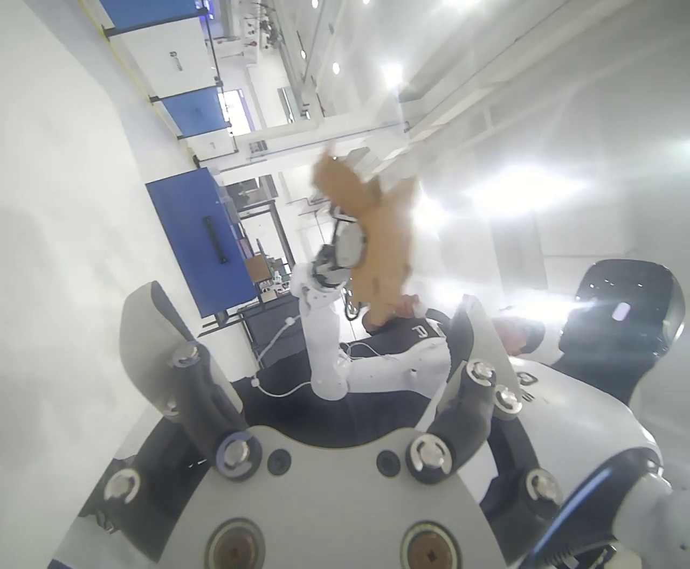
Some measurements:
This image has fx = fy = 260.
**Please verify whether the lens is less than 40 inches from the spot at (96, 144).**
Yes.

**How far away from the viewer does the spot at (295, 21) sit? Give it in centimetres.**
510.8 centimetres.

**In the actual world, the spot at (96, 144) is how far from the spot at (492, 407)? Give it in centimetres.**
65.0 centimetres.

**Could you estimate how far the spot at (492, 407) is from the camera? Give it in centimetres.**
7.5 centimetres.

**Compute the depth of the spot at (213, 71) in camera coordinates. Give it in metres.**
3.501 metres.

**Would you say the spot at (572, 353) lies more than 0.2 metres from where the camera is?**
Yes.

